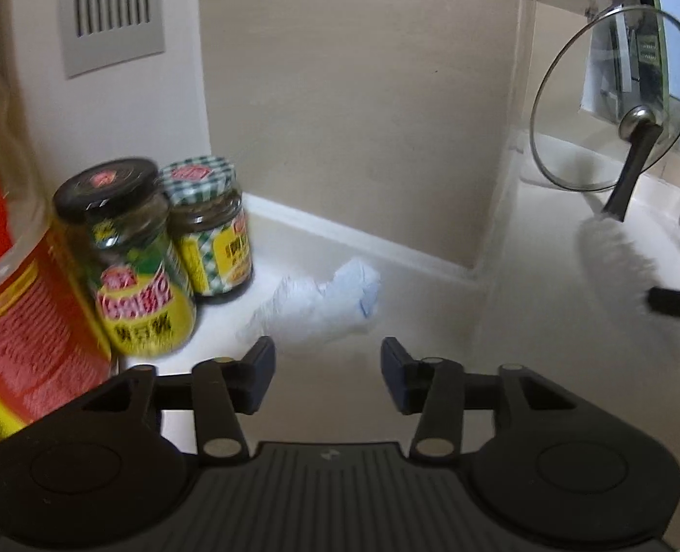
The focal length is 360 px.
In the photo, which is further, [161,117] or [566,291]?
[566,291]

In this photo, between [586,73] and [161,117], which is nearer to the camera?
[161,117]

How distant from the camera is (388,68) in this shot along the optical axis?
0.17m

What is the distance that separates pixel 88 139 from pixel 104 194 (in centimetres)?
6.9

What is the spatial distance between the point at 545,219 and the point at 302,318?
1.118 ft

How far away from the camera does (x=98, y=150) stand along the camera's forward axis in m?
0.19

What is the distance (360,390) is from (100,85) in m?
0.26

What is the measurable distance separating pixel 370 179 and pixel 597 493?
0.20 m

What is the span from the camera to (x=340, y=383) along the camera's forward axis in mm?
218

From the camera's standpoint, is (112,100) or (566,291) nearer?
(112,100)

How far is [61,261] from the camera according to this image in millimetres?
141

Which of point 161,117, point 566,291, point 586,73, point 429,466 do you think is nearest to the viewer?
point 429,466

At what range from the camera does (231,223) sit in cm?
23.5

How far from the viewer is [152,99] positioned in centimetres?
21.0

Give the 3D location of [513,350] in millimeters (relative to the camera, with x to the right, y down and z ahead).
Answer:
(125, 55, 238)

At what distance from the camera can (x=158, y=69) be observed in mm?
203

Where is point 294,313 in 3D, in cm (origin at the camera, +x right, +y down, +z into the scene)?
(-2.7, 2.2, 21.4)

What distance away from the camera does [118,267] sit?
16.9 cm

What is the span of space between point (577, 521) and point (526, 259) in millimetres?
328

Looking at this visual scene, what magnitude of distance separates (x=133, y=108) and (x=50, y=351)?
0.549 ft

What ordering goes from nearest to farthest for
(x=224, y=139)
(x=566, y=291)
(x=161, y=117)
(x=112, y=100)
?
1. (x=112, y=100)
2. (x=161, y=117)
3. (x=224, y=139)
4. (x=566, y=291)

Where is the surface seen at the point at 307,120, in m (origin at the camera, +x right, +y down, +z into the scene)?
(-0.020, -0.099, 0.216)

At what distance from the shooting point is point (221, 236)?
0.761 feet
